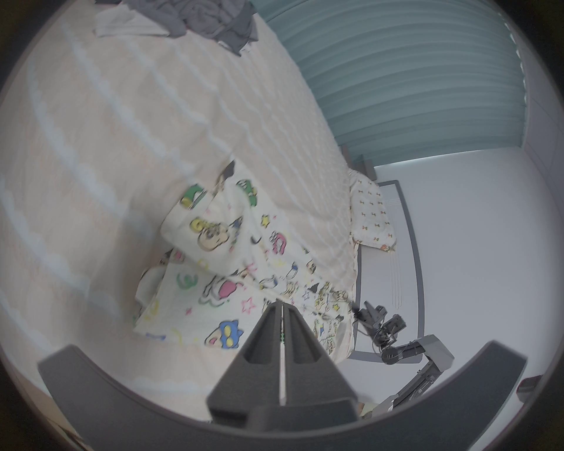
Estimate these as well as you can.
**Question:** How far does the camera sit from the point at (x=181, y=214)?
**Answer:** Approximately 14.5 cm

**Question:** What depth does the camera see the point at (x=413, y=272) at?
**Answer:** Approximately 79.0 cm

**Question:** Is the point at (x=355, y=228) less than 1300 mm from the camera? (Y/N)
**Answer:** Y

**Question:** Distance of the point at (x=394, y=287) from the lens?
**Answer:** Approximately 81.5 cm

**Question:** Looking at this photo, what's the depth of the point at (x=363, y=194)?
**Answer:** Approximately 106.5 cm

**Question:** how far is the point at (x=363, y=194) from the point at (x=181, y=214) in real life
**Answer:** Approximately 119.8 cm

